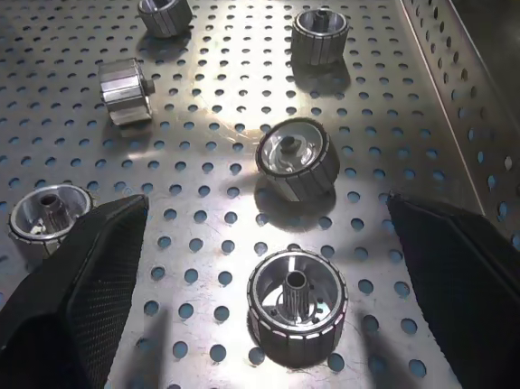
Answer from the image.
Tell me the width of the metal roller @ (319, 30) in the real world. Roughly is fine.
That'd be about 3 centimeters.
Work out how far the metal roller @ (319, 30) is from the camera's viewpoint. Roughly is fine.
23 centimeters.
